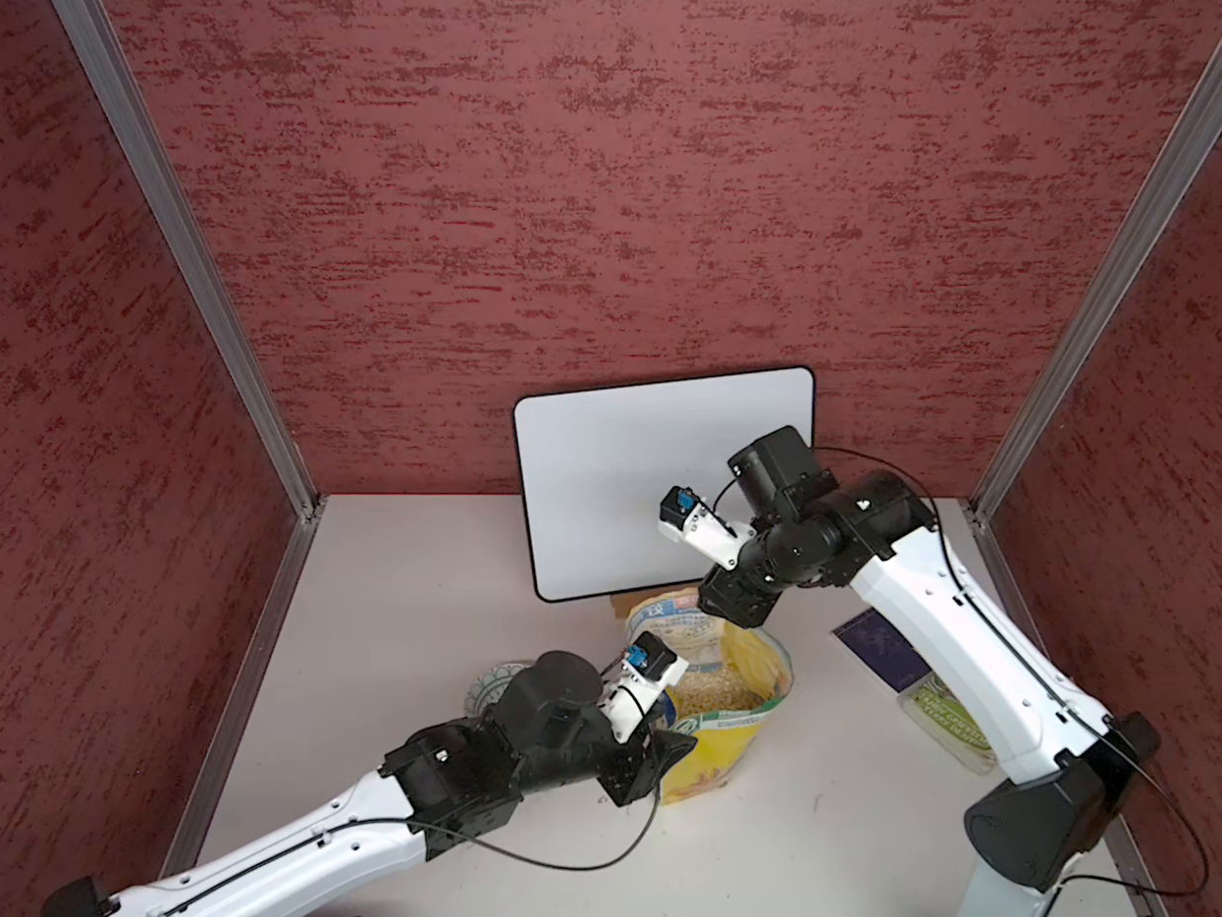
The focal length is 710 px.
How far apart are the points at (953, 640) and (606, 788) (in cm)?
31.9
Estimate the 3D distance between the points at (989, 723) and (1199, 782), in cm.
54.3
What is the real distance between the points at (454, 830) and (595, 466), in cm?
54.7
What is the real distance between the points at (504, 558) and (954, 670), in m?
0.807
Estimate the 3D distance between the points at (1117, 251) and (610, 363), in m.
0.675
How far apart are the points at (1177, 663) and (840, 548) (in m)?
0.600
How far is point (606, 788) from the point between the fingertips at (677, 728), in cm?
10.6
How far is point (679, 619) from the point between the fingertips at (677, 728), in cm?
13.4
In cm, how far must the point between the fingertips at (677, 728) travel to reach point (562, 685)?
21.6
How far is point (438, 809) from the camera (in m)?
0.494
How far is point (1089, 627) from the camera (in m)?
1.000
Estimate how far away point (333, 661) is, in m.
1.030
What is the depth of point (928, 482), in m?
1.248
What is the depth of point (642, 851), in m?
0.524
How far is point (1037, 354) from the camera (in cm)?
105.4
